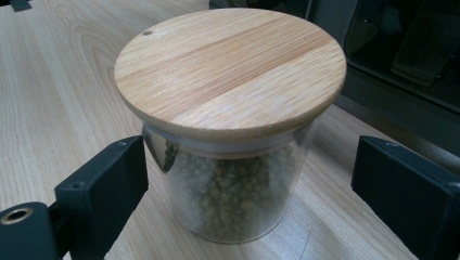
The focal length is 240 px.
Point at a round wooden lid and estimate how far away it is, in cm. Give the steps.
Pixel: (230, 73)
Edge pixels: (115, 75), (344, 75)
Apparent size = 344 - 115 = 229 px
Physical size ≈ 7.7 cm
Depth = focal length · physical size / apparent size = 240 · 7.7 / 229 = 8.1 cm
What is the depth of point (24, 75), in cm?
24.0
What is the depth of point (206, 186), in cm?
9.3
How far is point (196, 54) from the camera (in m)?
0.089
